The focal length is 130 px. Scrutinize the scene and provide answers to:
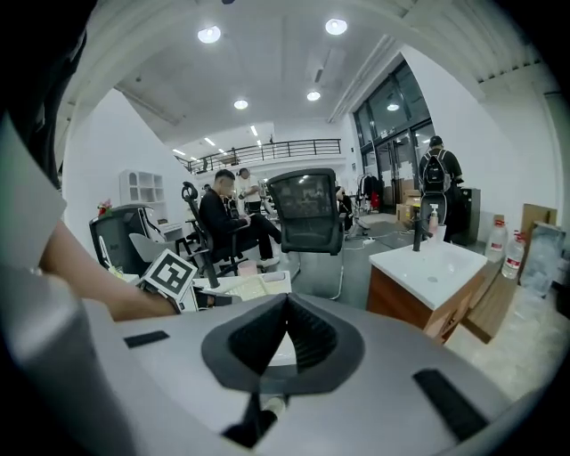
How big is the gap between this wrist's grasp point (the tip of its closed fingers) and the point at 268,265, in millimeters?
1681

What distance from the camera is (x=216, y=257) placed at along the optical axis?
1.19 m

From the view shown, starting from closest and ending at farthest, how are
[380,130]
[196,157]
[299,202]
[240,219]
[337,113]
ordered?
[299,202] → [240,219] → [380,130] → [337,113] → [196,157]

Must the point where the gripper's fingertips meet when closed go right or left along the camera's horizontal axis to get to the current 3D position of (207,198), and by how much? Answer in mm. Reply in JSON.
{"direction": "left", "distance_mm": 741}

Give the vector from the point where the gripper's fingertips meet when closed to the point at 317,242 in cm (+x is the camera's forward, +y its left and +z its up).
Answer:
(88.2, -23.3, -5.2)

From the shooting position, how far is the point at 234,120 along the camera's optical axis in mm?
5042

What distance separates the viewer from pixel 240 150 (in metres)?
5.92

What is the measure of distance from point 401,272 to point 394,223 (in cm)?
321.9

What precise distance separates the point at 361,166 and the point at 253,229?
552.7 centimetres

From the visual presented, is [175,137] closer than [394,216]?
No

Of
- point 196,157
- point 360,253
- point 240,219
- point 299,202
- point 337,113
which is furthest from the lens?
point 196,157

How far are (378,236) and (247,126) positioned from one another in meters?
6.98

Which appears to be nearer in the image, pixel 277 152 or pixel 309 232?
pixel 309 232

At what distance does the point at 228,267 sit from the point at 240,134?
6.78 m

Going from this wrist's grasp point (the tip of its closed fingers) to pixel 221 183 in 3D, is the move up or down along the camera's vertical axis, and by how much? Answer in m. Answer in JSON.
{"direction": "up", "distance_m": 0.517}

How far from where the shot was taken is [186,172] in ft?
11.67

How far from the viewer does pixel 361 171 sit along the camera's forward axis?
4944 millimetres

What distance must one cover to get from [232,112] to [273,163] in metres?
3.06

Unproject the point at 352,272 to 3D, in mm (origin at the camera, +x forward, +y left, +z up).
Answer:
(1352, -710, -475)

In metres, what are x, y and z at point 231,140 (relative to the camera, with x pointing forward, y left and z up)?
(5.814, 2.842, 4.483)

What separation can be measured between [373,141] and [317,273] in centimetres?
517.1

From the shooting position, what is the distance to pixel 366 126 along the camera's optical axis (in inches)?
160.98

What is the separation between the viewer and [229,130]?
5.39 metres

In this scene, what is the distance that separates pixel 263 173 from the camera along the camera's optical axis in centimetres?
608.4

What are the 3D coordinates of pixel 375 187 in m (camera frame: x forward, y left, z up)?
(4.234, -3.170, 1.485)

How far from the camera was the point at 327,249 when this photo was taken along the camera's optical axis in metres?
0.94
